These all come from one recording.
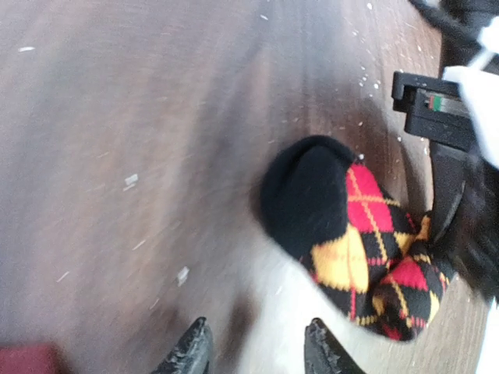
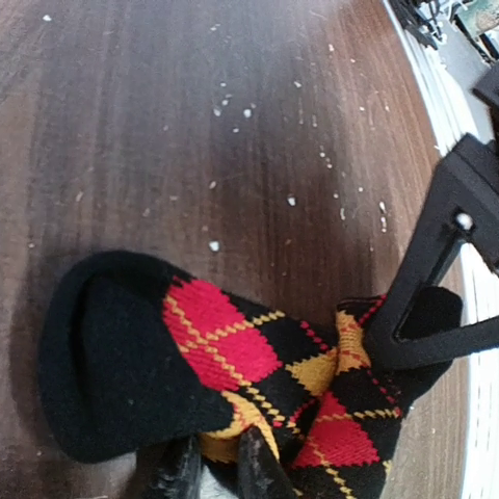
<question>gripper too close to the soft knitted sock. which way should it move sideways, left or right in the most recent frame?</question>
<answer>right</answer>
